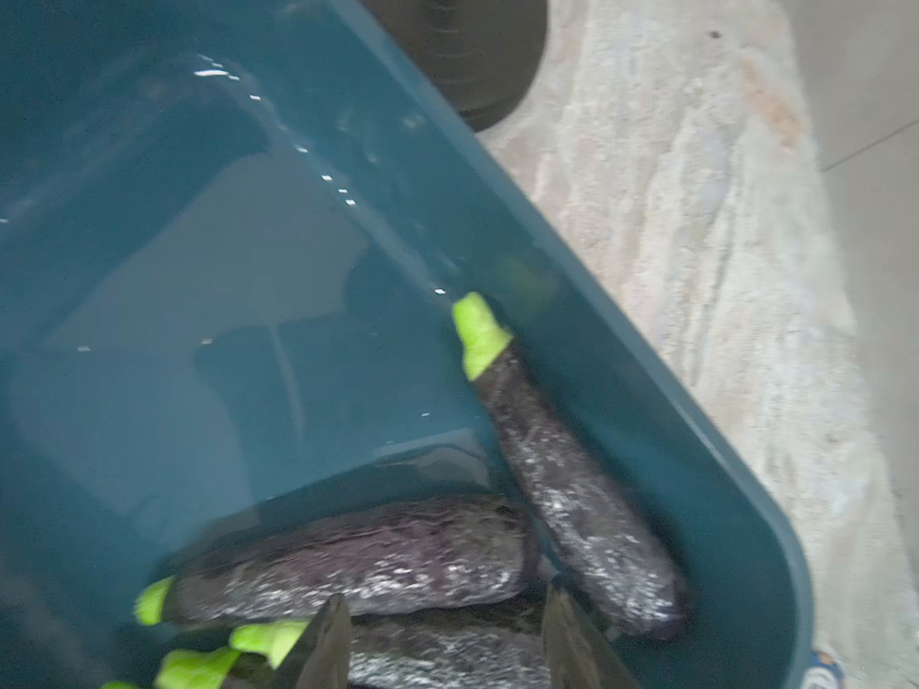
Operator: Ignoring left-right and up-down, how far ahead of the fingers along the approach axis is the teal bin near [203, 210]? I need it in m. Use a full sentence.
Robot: Depth-wise, along the approach, the teal bin near [203, 210] lies in front of the fingers by 0.133 metres.
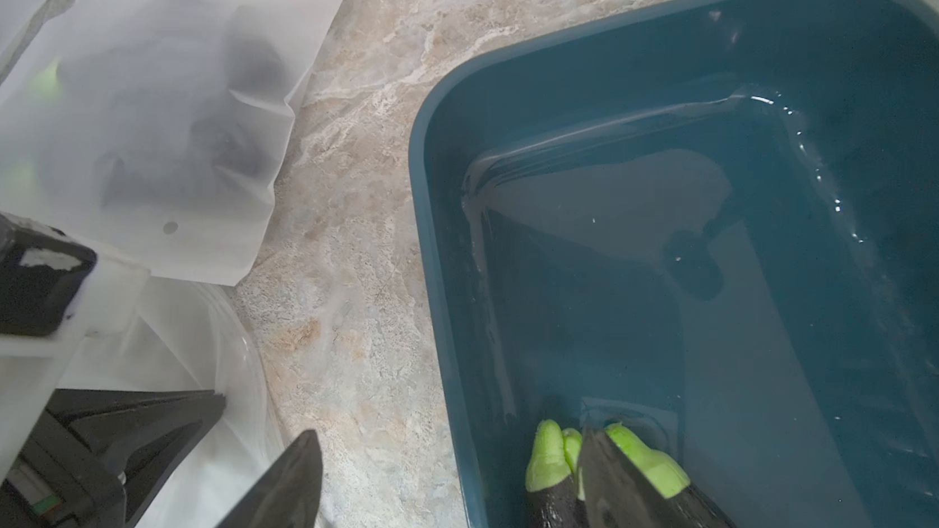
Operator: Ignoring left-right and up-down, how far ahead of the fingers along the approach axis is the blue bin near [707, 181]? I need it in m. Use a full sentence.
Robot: Depth-wise, along the approach, the blue bin near [707, 181] lies in front of the fingers by 0.155 metres.
